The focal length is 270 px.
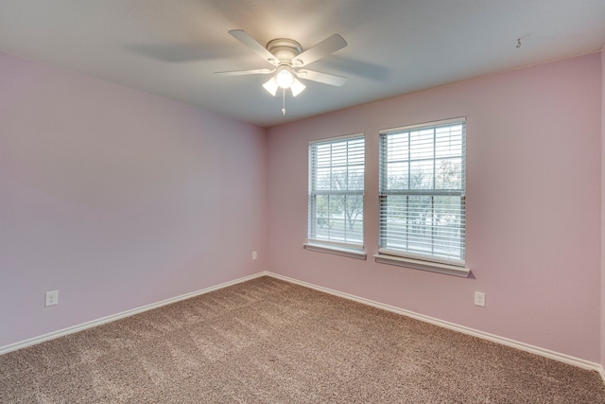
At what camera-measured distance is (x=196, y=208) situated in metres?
3.43

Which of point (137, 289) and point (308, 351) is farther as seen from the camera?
point (137, 289)

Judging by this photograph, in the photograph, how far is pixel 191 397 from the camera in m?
1.70

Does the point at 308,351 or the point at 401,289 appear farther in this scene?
the point at 401,289

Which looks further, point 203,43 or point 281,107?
point 281,107

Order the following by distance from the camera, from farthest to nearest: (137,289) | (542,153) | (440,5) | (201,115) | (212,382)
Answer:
(201,115) > (137,289) > (542,153) > (212,382) > (440,5)

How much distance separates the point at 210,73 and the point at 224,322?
2393 mm

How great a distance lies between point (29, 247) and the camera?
7.38 feet

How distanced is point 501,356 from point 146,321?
3.22 m

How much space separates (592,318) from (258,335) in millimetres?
2642

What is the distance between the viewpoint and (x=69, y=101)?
7.97 ft

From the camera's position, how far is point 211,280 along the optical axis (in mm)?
3607

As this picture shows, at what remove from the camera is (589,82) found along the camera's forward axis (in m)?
2.01

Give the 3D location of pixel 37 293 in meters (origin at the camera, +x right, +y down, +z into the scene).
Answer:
(-2.26, 0.78, 2.29)

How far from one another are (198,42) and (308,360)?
2.52 meters

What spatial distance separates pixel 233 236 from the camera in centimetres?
387

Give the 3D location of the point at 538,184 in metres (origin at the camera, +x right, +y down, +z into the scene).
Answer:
(1.93, -0.14, 2.21)

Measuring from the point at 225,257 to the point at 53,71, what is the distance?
262 centimetres

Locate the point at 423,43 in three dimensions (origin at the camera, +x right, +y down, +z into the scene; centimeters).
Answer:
(86, -113, 191)

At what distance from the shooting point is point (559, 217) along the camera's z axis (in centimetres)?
213

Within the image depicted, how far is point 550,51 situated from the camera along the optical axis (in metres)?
1.99

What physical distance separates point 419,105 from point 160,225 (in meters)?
3.13

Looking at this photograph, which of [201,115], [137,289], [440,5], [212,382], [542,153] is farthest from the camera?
[201,115]
